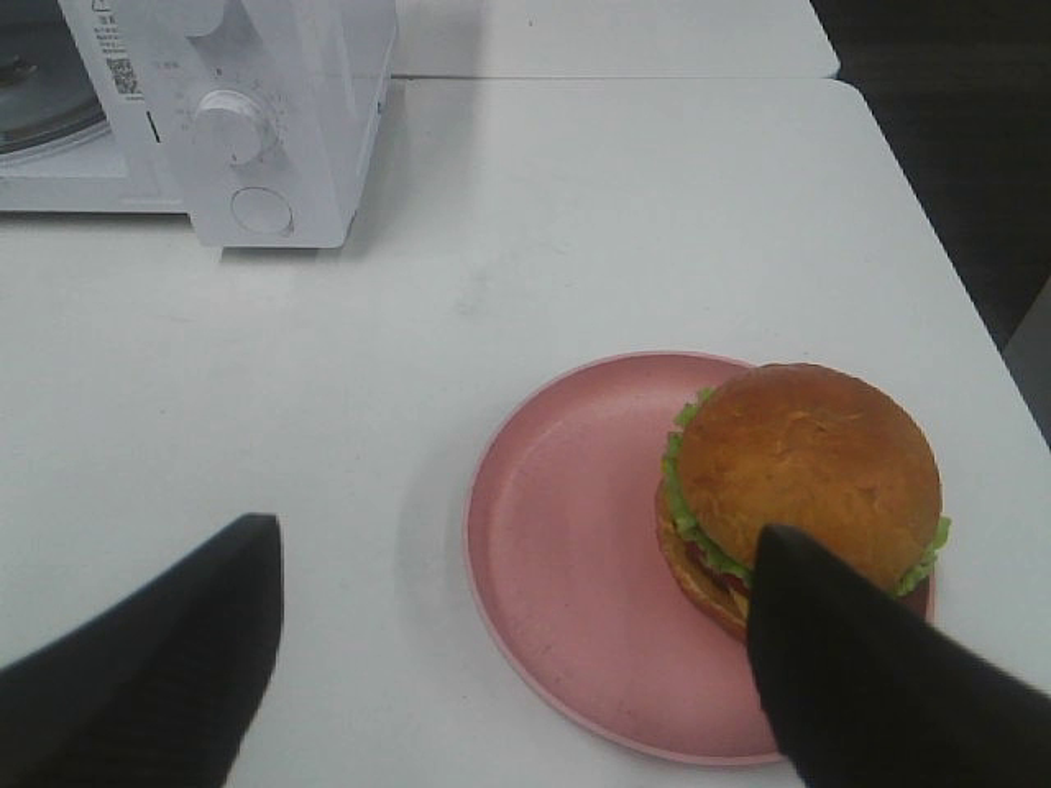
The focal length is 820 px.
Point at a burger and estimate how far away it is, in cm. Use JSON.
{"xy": [800, 467], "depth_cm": 30.8}
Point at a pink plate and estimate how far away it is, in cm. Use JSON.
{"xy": [565, 558], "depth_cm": 38.6}
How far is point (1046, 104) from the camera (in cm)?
183.3
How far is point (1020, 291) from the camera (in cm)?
145.0
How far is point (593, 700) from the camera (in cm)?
34.2
